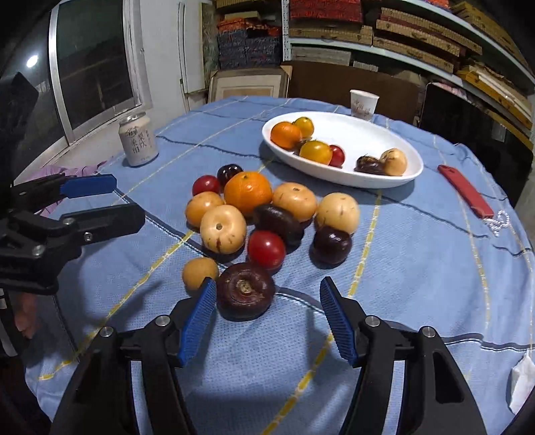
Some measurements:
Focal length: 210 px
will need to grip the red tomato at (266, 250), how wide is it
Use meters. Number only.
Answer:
0.030
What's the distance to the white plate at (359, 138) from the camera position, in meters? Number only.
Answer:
0.337
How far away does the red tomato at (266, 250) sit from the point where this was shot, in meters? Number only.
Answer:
0.151
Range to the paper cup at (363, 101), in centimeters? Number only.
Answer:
37.8
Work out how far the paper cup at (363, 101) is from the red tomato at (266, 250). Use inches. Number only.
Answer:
17.5
